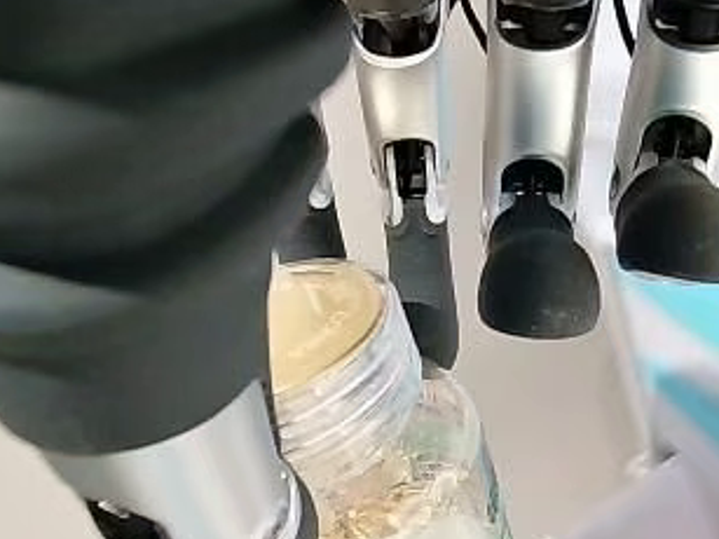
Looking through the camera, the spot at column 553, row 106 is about 121 mm away.
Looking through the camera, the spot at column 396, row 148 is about 132 mm away.
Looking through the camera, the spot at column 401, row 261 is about 143 mm away.
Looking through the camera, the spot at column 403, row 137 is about 130 mm away.
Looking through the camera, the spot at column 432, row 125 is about 130 mm away.
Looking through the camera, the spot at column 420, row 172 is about 135 mm away.
